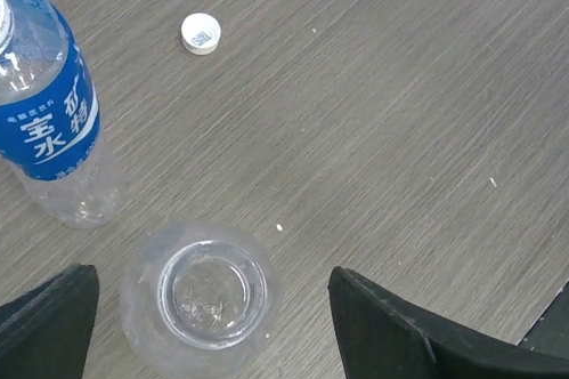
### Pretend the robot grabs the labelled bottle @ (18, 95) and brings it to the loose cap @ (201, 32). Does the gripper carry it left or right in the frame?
Right.

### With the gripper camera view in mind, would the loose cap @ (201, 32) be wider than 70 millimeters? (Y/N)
N.

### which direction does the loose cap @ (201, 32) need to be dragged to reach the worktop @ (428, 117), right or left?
Right.

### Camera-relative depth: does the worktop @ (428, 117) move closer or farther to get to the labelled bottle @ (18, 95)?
Closer.

